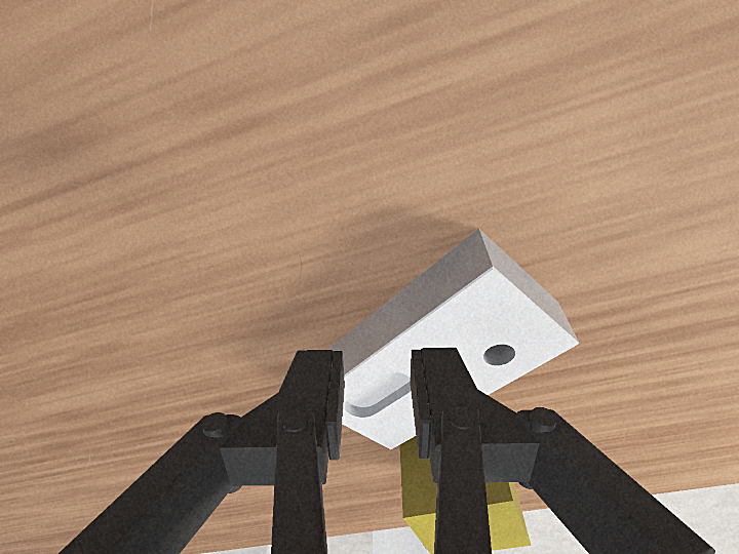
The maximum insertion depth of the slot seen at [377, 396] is 0.005 m.
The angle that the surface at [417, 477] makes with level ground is 90°.
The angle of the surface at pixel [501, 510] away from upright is 90°.
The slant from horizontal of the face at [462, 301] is 0°.
